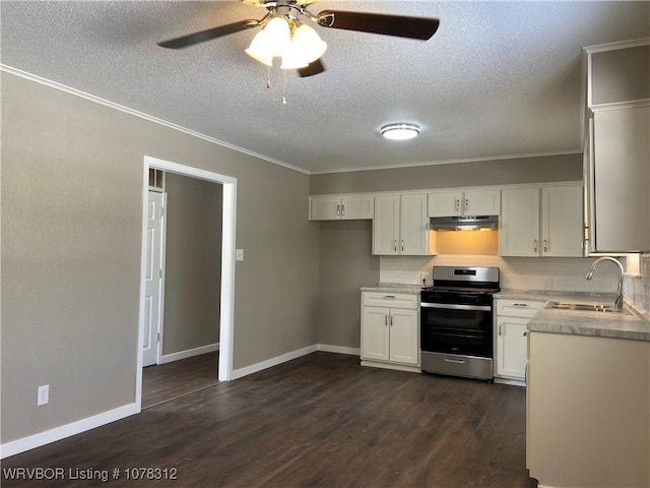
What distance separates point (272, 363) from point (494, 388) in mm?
2382

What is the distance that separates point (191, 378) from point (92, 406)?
1.44 meters

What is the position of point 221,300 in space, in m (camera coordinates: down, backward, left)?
(0.58, -4.71, 1.05)

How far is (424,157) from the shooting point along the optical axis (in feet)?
16.7

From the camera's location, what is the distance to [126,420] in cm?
349

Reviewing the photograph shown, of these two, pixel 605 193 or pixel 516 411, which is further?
pixel 516 411

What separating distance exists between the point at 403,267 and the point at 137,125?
11.3 ft

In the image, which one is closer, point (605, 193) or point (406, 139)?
point (605, 193)

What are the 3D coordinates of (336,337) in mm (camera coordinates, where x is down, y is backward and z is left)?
(1231, -6109, -155)

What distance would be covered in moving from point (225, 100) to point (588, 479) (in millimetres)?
3187

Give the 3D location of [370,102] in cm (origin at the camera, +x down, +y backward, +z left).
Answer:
(-102, -333, -33)

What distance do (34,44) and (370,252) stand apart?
4.25 m

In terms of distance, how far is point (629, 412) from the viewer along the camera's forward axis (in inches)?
88.3

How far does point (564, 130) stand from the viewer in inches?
155

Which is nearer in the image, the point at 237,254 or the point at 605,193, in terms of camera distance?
the point at 605,193

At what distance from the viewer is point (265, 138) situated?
438cm

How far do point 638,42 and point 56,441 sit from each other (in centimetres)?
414

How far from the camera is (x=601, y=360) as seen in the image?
230cm

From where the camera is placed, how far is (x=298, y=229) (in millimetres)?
5836

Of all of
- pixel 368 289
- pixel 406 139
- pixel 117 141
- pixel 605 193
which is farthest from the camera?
pixel 368 289

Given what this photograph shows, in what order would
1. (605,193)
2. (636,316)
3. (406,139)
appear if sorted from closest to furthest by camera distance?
(605,193), (636,316), (406,139)

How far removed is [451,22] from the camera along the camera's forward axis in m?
2.21

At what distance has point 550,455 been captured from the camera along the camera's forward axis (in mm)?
2404
